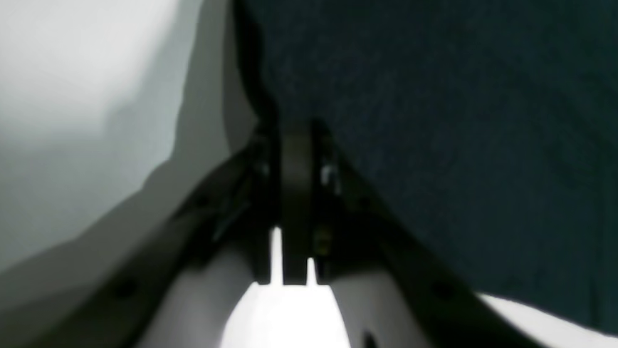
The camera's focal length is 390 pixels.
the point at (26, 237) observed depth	9.3 cm
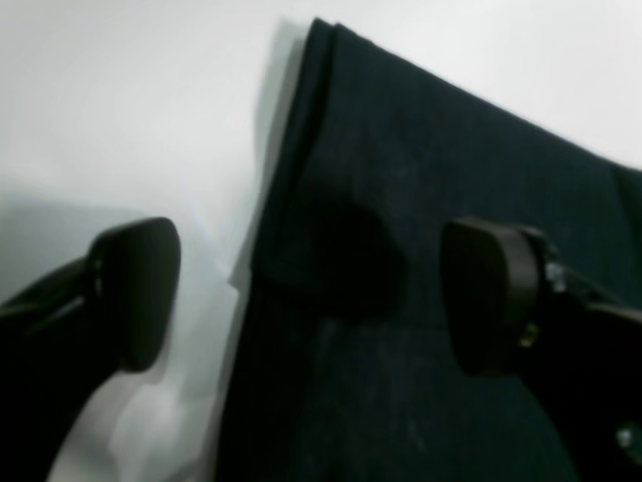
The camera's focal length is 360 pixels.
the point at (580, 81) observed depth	19.6 cm
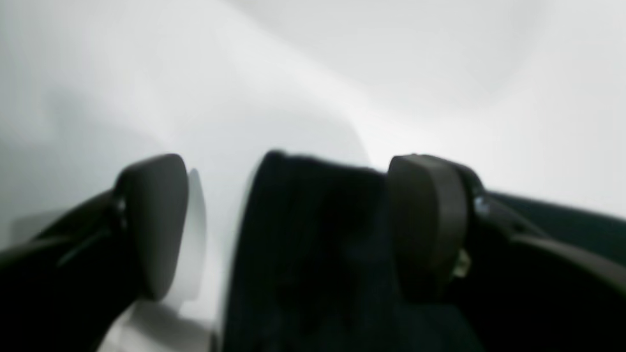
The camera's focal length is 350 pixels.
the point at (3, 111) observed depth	12.1 cm
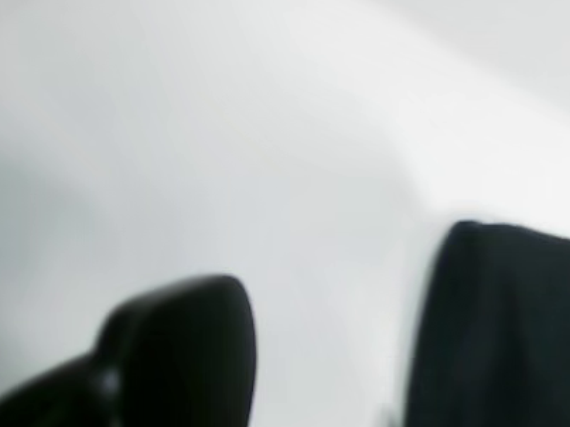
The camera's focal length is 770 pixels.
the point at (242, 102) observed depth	20.9 cm
